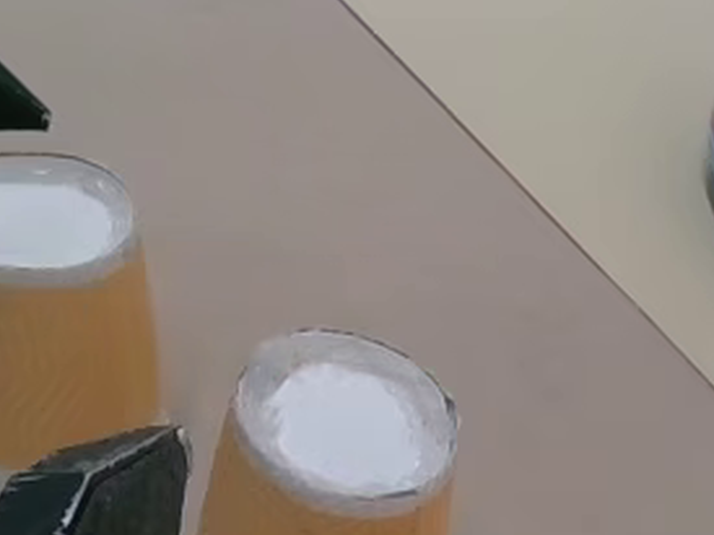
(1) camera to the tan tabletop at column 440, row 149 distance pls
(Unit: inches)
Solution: 19.9 inches.
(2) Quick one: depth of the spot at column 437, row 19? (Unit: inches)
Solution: 24.4 inches.
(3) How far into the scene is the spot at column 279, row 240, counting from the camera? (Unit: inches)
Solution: 16.7 inches.
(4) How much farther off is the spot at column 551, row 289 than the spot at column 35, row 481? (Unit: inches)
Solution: 14.0 inches.
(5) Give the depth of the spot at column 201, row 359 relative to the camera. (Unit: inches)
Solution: 14.0 inches.
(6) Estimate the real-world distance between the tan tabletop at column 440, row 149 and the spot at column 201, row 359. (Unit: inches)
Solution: 7.8 inches.
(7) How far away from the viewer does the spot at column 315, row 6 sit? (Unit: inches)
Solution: 23.8 inches.
